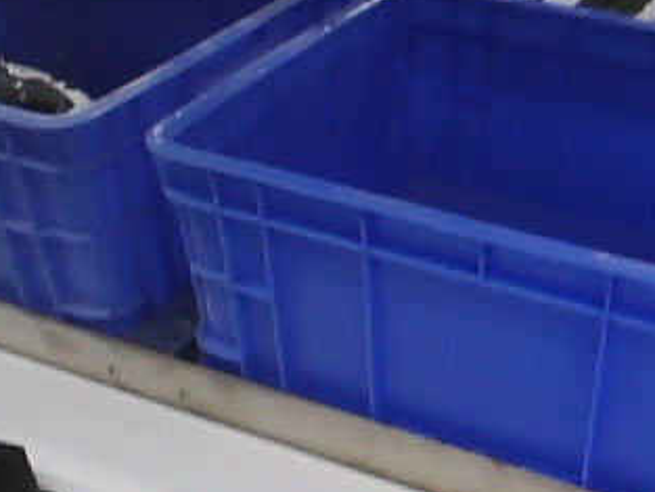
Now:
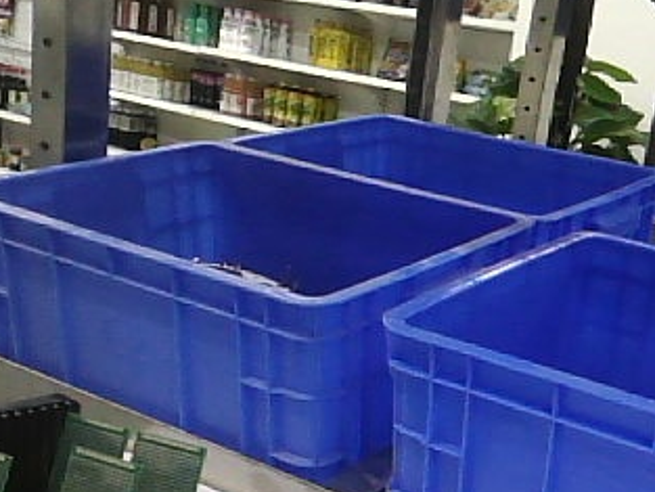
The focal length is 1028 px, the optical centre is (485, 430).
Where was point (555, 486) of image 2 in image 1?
[380, 326]
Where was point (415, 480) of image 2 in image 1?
[226, 327]
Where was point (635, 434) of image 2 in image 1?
[459, 261]
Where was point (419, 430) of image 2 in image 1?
[218, 270]
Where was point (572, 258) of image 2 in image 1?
[389, 16]
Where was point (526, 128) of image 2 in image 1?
out of view
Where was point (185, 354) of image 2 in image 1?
out of view
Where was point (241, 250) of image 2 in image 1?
[3, 36]
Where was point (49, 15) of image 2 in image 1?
out of view
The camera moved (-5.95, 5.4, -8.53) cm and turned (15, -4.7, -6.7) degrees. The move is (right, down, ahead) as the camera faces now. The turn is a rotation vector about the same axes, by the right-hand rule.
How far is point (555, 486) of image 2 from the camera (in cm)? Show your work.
Same point in image 1: (380, 326)
Lens distortion: small
Corrected for the turn = (380, 326) rotated by (-15, 4.7, 6.7) degrees = (462, 590)
Parallax in y = 590 − 486 = 104 px
Pixels from centre = 590 − 430 = 160 px
Depth = (focal length × move down − pixels from centre × move ahead) / parallax = (1028 × 5.4 − 160 × (-8.53)) / 104 = (5551.2 − (-1364.8)) / 104 = 6916 / 104 = 66.5 cm
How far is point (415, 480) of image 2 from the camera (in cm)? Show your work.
Same point in image 1: (226, 327)
Lens distortion: small
Corrected for the turn = (226, 327) rotated by (-15, 4.7, 6.7) degrees = (311, 572)
Parallax in x = 311 − 415 = -104 px
Pixels from centre = 311 − 485 = -174 px
Depth = (focal length × move right − pixels from centre × move ahead) / parallax = (1028 × (-5.95) − (-174) × (-8.53)) / (-104) = (-6116.6 − 1484.22) / (-104) = -7600.82 / (-104) = 73.1 cm
